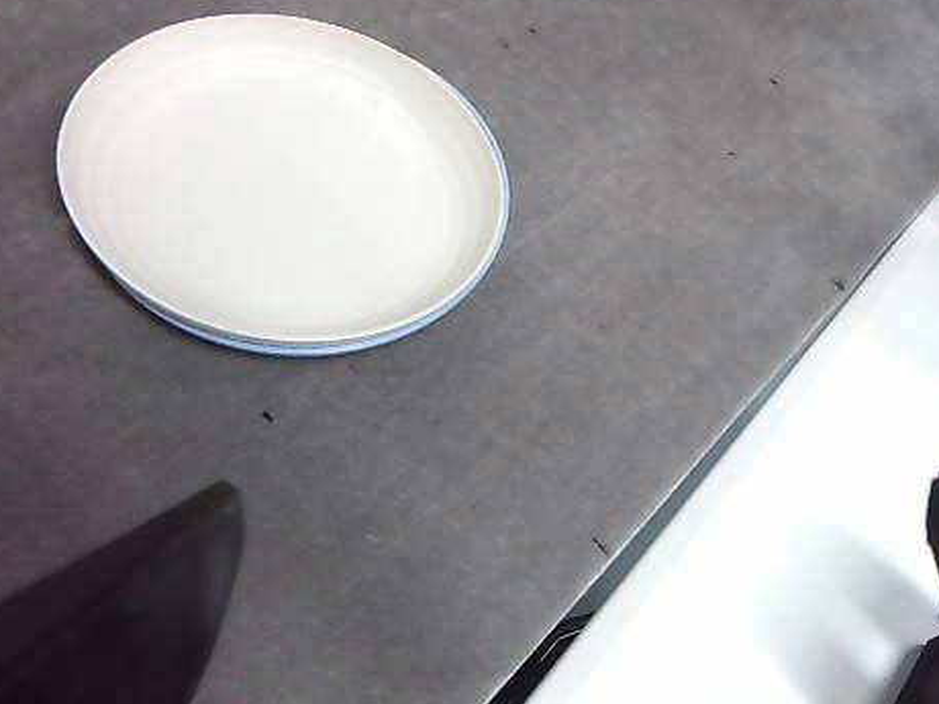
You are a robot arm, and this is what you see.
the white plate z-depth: 48 centimeters
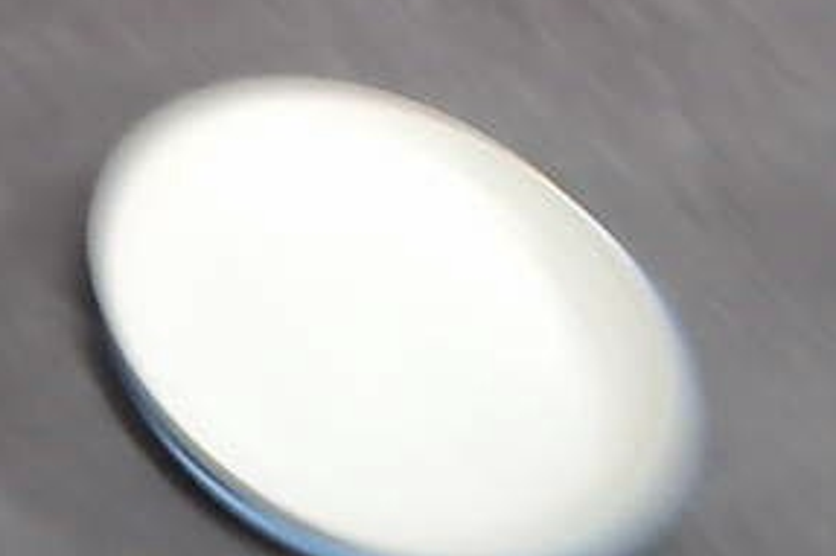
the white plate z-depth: 48 centimeters
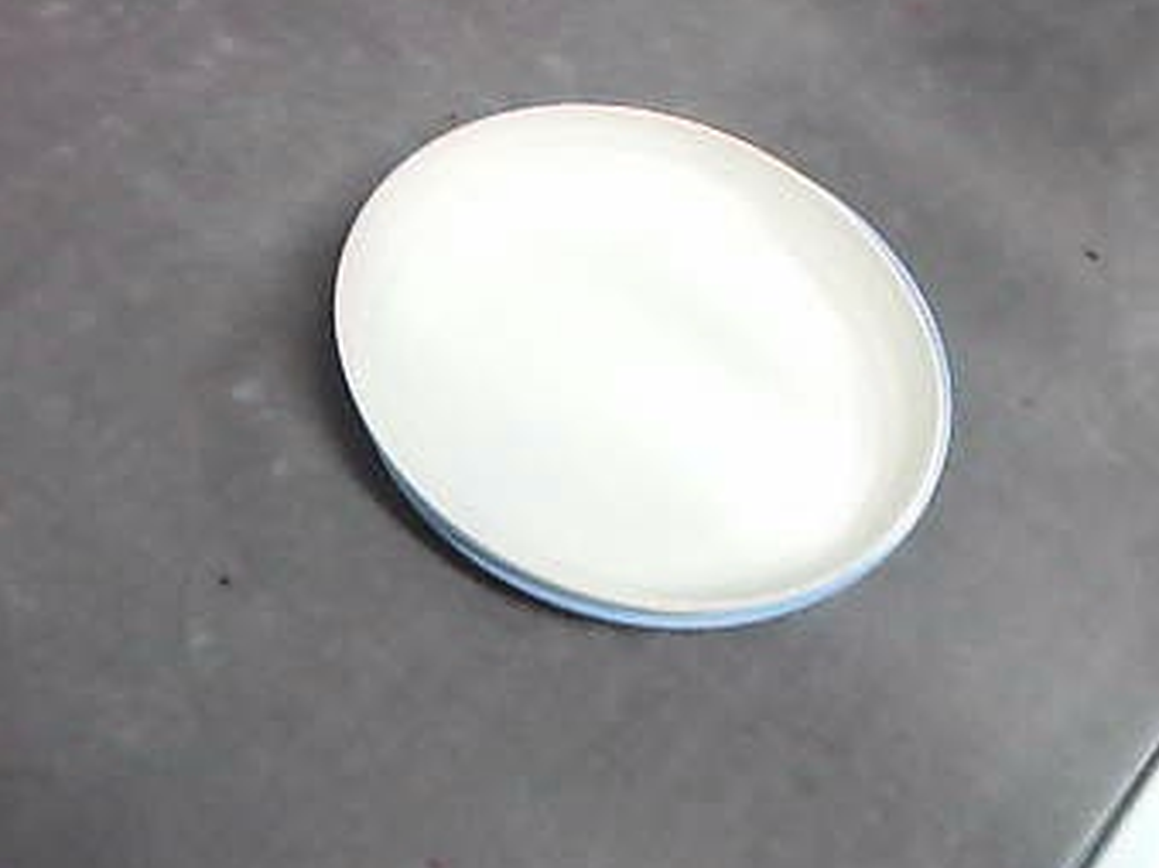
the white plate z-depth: 54 centimeters
